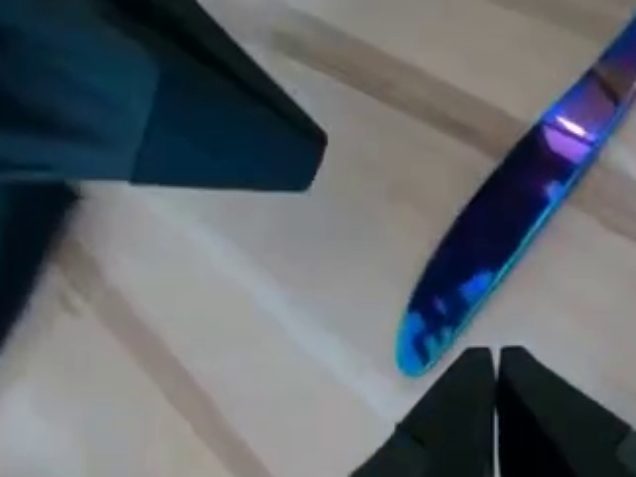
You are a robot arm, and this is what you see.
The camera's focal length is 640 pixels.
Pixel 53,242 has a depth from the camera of 27.2 centimetres.
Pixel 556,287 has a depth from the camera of 14.8 centimetres.
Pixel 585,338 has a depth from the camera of 14.1 centimetres.
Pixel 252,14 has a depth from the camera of 23.6 centimetres.
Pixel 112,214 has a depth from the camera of 25.5 centimetres.
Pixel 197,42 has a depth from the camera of 13.9 centimetres.
